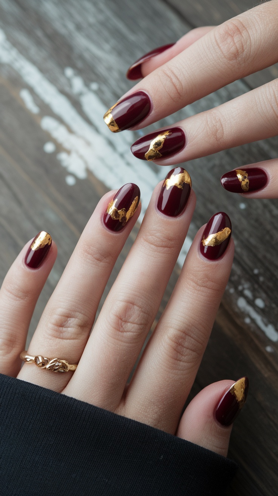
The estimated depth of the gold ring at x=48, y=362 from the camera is 0.176 meters.
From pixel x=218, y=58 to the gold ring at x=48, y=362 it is 0.122 meters.
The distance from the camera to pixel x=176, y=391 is 0.177 meters.
